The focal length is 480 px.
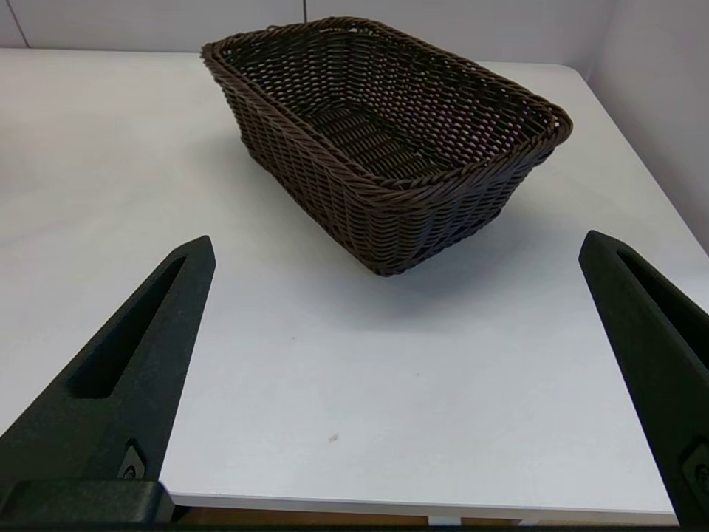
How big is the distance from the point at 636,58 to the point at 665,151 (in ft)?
0.472

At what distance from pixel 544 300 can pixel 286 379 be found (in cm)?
18.6

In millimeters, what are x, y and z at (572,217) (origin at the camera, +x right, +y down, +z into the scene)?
(187, -41, 407)

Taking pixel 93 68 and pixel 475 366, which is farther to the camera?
pixel 93 68

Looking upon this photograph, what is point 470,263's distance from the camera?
360mm

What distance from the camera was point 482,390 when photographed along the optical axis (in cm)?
27.9

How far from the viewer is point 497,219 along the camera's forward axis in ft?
1.316

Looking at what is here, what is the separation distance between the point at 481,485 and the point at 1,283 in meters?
0.340

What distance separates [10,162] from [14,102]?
145mm

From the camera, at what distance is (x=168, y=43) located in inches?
26.44

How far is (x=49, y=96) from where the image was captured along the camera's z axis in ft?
1.822

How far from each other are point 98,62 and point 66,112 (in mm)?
158

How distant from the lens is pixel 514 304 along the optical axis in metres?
0.330

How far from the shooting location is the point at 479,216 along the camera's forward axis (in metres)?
0.362

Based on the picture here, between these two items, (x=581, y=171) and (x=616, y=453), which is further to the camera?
(x=581, y=171)

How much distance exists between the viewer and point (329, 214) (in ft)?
1.164

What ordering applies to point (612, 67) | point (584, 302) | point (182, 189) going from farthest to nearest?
point (612, 67) → point (182, 189) → point (584, 302)

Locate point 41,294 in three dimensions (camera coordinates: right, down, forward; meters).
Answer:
(-0.215, 0.020, 0.324)

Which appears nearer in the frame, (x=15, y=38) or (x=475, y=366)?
(x=475, y=366)

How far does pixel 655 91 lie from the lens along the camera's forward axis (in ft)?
1.719

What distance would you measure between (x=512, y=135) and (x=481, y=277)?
12.8 cm

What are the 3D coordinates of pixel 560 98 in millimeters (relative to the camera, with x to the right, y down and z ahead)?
(254, -206, 587)

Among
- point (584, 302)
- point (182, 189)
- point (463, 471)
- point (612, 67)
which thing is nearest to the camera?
point (463, 471)
